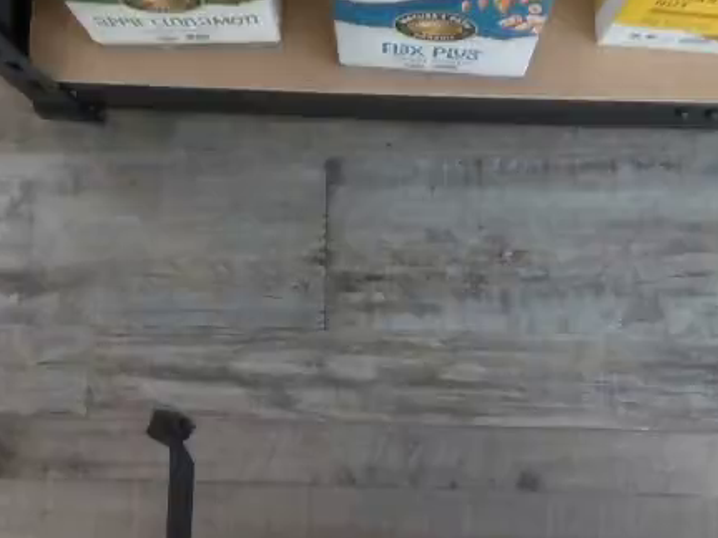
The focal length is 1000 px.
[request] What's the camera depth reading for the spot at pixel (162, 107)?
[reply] I'd estimate 0.767 m.
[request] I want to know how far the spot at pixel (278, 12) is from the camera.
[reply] Approximately 0.665 m.
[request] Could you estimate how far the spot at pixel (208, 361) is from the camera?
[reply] 0.754 m, roughly.
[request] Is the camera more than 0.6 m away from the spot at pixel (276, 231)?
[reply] Yes.
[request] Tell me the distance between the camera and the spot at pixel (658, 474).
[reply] 0.729 m, roughly.
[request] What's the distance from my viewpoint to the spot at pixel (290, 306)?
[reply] Roughly 0.756 m from the viewpoint.
